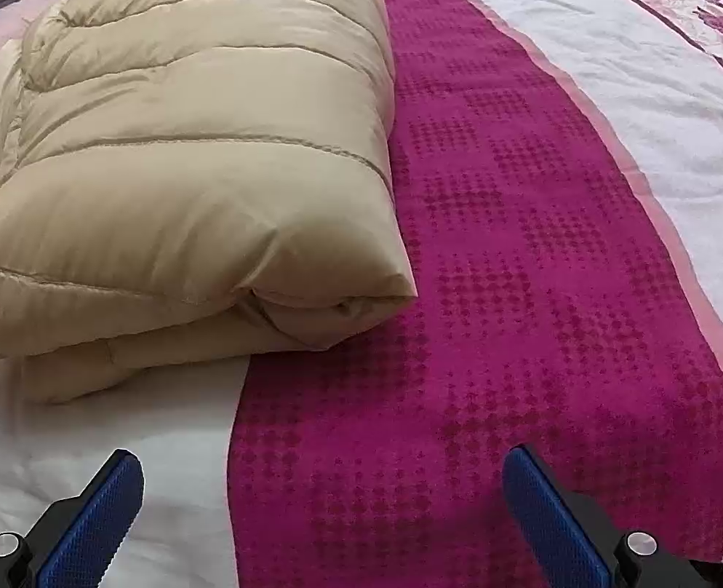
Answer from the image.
Estimate how far from the lens the point at (454, 543) is. Use a full sentence.
The estimated depth of the point at (454, 543) from the camera is 11.8 centimeters.
Camera distance of the point at (205, 189)? Use a full sentence.
Relative to the camera, the point at (205, 189) sits at a depth of 10.8 centimeters.
The point at (364, 0) is how far from the camera? Use a full sentence.
The image puts the point at (364, 0) at a depth of 18.2 centimeters.
How far apart, point to point, are the point at (410, 485) and the point at (454, 543)? Use a full sentence.
distance from the point at (410, 485) to the point at (454, 543) is roughly 2.3 centimeters
Determine the distance from the point at (364, 0) to the point at (561, 78). Use a full sentence.
Between the point at (364, 0) and the point at (561, 78), the distance is 15.3 centimeters.
Quick one: depth of the point at (545, 11)? Use a full sentence.
In this image, the depth of the point at (545, 11) is roughly 33.5 centimeters.
